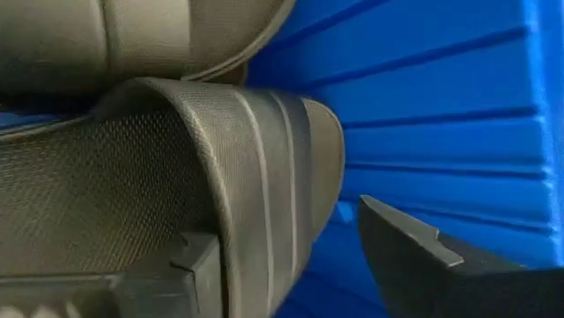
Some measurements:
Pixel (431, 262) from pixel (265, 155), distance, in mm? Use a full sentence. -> The distance from pixel (431, 262) to pixel (265, 155) is 58 mm.
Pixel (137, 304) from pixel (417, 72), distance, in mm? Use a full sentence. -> The distance from pixel (137, 304) to pixel (417, 72) is 142 mm.
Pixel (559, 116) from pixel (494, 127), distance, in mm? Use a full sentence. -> The distance from pixel (559, 116) to pixel (494, 127) is 21 mm.
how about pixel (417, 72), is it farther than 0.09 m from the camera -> yes
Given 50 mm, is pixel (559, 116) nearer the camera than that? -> no
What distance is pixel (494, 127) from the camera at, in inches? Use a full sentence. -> The depth of pixel (494, 127) is 5.1 in.
